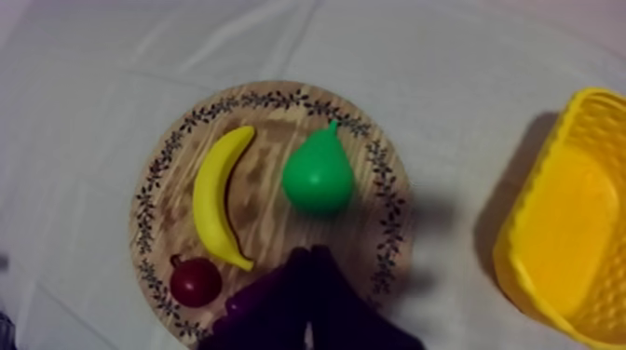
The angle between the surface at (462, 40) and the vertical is 90°.
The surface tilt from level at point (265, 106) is 9°.
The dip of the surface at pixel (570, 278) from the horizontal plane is 0°.
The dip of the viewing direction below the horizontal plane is 72°.
